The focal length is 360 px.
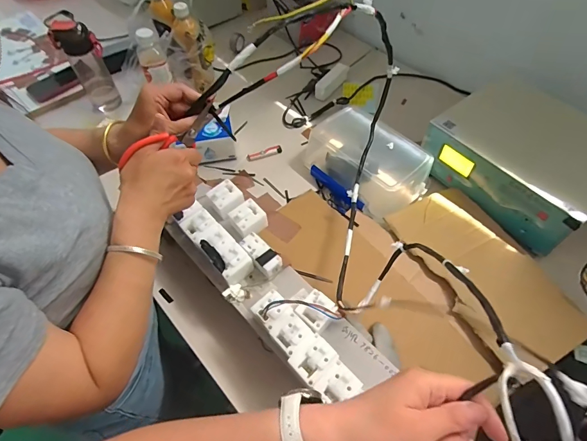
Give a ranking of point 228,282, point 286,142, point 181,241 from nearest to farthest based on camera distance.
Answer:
point 228,282 < point 181,241 < point 286,142

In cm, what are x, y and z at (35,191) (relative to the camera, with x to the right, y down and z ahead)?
(-27.6, -3.1, 38.8)

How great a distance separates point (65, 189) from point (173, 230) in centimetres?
23.1

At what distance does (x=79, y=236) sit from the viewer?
1.296ft

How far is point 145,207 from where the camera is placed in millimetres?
436

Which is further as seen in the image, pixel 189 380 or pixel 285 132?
pixel 285 132

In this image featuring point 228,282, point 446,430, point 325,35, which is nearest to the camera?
point 446,430

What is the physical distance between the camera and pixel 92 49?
862 millimetres

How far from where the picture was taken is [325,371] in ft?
1.574

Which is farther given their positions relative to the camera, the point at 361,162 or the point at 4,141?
the point at 361,162

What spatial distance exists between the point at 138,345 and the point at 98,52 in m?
0.750

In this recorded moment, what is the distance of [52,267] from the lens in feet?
1.200

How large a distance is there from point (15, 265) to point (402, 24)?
3.445 feet

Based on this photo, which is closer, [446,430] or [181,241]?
[446,430]

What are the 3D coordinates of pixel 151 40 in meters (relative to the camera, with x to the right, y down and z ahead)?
(-0.329, -0.417, 0.846)

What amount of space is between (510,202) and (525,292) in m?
0.164

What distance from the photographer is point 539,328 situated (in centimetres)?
60.4

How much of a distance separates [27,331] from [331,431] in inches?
11.10

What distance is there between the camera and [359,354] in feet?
1.734

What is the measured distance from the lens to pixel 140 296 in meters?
0.429

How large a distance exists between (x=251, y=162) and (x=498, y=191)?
0.515 meters

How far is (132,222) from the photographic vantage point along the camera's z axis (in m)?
0.427

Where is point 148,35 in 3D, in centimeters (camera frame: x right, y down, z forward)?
(-32.9, -41.9, 82.7)
